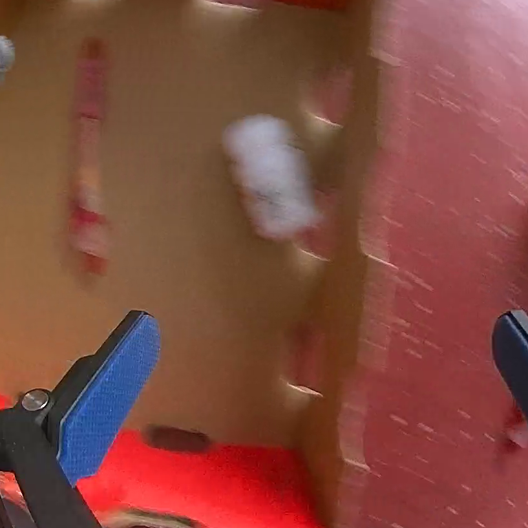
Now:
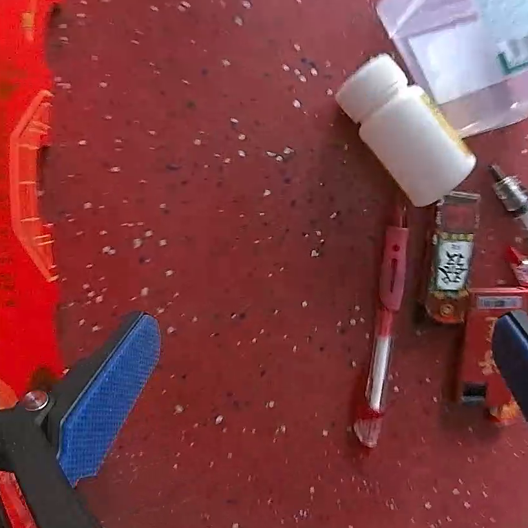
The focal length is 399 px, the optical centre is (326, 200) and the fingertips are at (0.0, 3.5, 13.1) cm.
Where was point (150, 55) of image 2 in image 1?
[429, 139]
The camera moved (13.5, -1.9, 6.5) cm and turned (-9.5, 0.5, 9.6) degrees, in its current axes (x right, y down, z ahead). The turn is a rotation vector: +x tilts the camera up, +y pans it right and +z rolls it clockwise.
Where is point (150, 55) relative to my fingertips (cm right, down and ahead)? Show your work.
Same point in image 1: (429, 139)
Lens distortion: too large to triangulate
Depth by eye ≈ 16.6 cm
Right of the camera ≈ -8.3 cm
Down from the camera ≈ -6.8 cm
From the fingertips = (right, down, depth) - fingertips = (-8.3, -6.8, 16.6) - (0.0, 3.5, 13.1) = (-8.3, -10.3, 3.5) cm
Between the fingers? no
